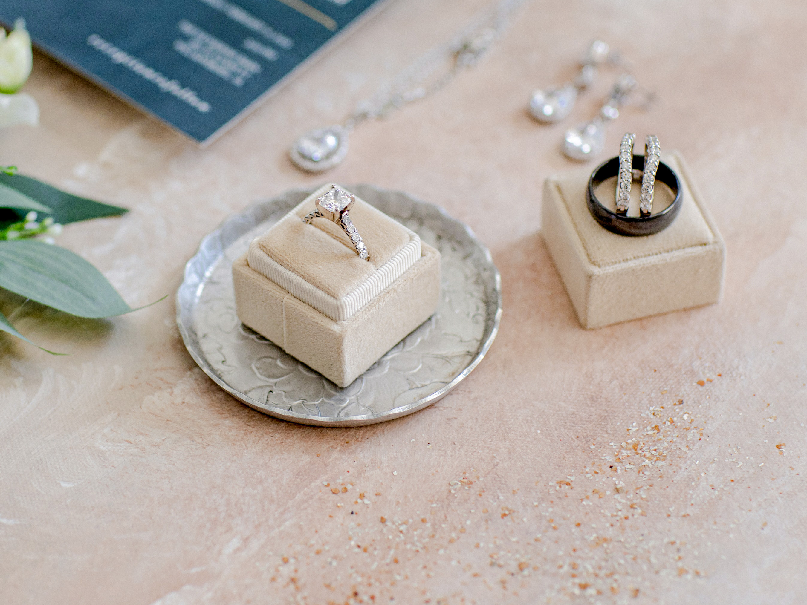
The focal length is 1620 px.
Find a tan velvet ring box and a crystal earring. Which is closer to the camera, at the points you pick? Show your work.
Tan velvet ring box: pixel (336, 287), depth ~ 36.3 cm
Crystal earring: pixel (597, 126), depth ~ 44.3 cm
Depths: 36.3 < 44.3
Closer to the camera: tan velvet ring box
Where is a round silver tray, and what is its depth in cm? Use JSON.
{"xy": [390, 374], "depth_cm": 38.5}
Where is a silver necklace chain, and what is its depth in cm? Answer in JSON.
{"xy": [450, 51], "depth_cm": 46.7}
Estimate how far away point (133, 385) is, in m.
0.391
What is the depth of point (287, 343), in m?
0.384
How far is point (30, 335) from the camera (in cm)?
40.0
